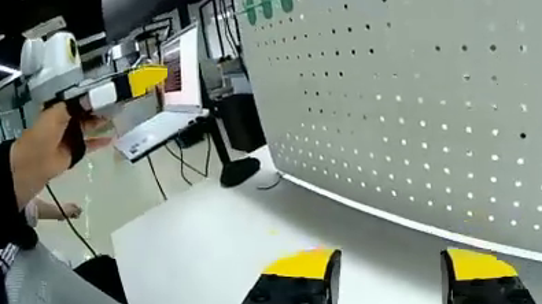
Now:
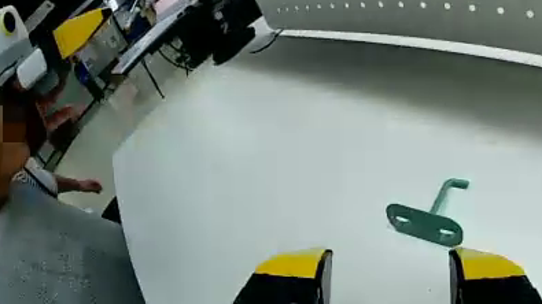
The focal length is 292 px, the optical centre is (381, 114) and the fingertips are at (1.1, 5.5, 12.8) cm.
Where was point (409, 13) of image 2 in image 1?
[396, 188]
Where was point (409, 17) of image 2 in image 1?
[396, 191]
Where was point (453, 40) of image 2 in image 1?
[427, 221]
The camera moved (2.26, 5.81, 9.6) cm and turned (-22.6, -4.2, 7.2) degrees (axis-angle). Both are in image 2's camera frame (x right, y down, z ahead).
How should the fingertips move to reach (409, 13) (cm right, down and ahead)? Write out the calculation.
Same point in image 1: (396, 188)
Lens distortion: too large to triangulate
Estimated depth: about 27.5 cm
Right of the camera: about 2.8 cm
Down from the camera: about -10.1 cm
Offset = (right, down, depth) - fingertips = (2.8, -10.1, 27.5) - (1.1, 5.5, 12.8) = (1.7, -15.6, 14.7) cm
Between the fingers? no
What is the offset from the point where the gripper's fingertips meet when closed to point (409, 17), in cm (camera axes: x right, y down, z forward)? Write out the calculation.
Same point in image 1: (396, 191)
Lens distortion: too large to triangulate
Estimated depth: about 28.0 cm
Right of the camera: about 2.9 cm
Down from the camera: about -9.8 cm
Offset = (right, down, depth) - fingertips = (2.9, -9.8, 28.0) - (1.1, 5.5, 12.8) = (1.8, -15.3, 15.2) cm
Between the fingers? no
